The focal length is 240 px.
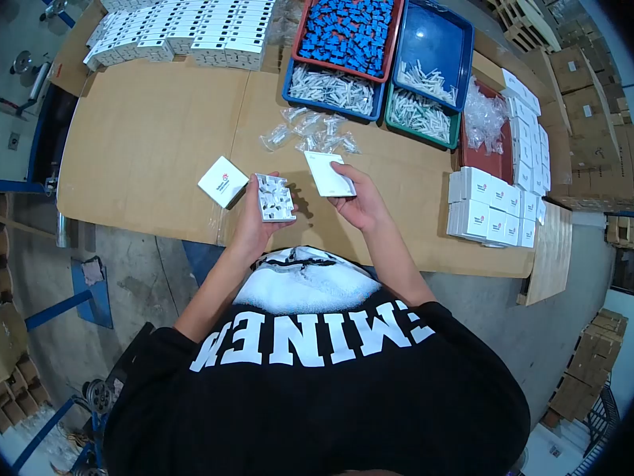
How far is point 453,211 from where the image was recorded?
0.596m

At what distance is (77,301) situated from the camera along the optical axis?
3.501ft

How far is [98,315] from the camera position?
3.565ft

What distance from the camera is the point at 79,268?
1.053 m

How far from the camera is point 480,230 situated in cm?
53.3

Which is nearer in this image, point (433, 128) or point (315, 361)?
point (315, 361)

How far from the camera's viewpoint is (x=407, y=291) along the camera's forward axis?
16.17 inches

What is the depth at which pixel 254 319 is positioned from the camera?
289 millimetres

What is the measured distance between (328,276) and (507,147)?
0.782m

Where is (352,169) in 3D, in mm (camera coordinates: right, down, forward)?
(64, -118, 411)

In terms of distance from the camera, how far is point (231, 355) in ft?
0.773

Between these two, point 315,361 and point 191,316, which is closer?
point 315,361

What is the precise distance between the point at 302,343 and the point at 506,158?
0.866 metres

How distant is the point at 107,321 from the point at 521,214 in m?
2.207

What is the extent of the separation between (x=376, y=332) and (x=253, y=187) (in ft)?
0.966

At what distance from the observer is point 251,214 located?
1.262 feet

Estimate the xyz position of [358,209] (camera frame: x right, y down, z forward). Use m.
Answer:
(0.074, -0.050, 0.424)

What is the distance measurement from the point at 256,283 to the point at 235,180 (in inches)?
9.79

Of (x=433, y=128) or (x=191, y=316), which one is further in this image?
(x=433, y=128)

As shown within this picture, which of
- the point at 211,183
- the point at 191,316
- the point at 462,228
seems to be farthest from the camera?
the point at 462,228

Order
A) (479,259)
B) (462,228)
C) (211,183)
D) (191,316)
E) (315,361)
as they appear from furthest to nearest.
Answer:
(479,259) → (462,228) → (211,183) → (191,316) → (315,361)

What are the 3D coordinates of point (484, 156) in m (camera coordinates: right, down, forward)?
(0.568, -0.264, 0.639)

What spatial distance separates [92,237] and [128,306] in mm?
504
